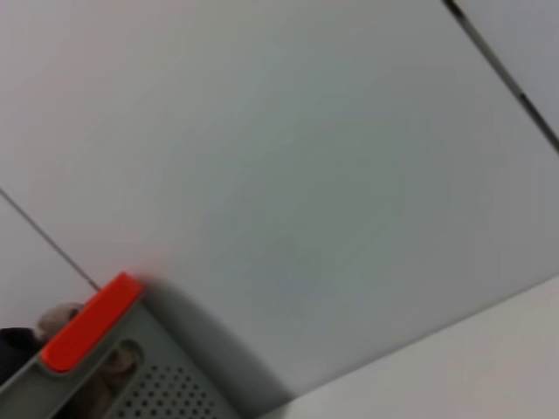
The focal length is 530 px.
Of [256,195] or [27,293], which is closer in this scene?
[256,195]

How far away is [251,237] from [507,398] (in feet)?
0.725

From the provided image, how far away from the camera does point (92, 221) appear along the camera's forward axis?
1.611 ft

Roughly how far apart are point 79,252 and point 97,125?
140 millimetres

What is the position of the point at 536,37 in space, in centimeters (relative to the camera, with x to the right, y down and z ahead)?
(15.1, -10.4, 32.1)

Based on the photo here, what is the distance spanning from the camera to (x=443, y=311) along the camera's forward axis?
16.38 inches

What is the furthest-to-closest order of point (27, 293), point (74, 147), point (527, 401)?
1. point (27, 293)
2. point (74, 147)
3. point (527, 401)

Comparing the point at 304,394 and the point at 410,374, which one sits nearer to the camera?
the point at 410,374

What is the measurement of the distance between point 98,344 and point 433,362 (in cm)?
25.2

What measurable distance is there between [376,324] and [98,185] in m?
0.269

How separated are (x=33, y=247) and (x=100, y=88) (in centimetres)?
19.9

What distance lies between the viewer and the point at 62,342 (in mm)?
376

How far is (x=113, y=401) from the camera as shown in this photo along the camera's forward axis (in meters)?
0.398

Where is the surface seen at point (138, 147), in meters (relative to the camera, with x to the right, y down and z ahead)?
(-0.121, -0.052, 0.439)

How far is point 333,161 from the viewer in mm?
391

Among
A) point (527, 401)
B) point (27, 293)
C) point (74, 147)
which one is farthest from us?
point (27, 293)

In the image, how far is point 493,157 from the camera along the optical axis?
1.172ft

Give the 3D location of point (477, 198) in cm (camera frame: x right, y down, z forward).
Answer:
(13.4, -0.9, 37.1)

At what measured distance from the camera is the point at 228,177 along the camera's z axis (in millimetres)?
424

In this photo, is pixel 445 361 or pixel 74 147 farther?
pixel 74 147

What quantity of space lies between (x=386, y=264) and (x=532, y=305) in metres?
0.105

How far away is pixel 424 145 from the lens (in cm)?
36.6

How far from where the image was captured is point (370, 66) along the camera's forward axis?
0.355 metres
